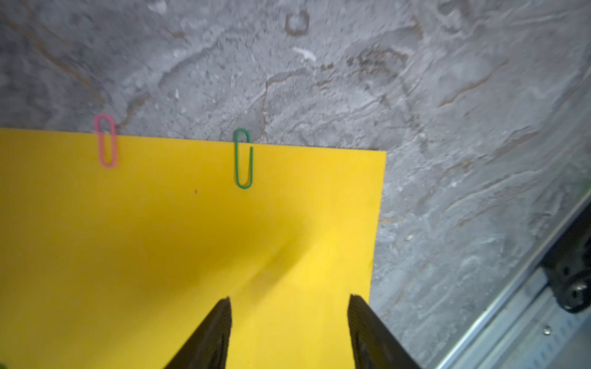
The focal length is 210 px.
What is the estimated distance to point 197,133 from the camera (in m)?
0.10

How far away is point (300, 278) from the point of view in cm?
12.6

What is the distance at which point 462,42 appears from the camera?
0.421ft

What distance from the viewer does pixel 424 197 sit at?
0.463 feet

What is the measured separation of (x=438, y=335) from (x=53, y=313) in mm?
248

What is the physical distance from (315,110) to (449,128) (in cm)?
9.5

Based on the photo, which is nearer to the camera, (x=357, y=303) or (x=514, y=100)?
(x=357, y=303)

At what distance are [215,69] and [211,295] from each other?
0.11 meters

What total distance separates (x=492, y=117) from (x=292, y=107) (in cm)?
14.5

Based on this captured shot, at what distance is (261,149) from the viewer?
4.20 inches

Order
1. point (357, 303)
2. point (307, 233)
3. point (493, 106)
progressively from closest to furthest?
point (357, 303)
point (307, 233)
point (493, 106)

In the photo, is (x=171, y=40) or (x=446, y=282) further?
(x=446, y=282)

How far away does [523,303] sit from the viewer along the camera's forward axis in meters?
0.19

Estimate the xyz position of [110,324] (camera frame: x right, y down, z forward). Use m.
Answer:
(-0.088, 0.063, 0.102)

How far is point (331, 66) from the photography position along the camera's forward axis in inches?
4.31

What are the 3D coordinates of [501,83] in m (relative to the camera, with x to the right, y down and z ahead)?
(0.145, -0.068, 0.142)

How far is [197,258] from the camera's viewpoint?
0.352 ft
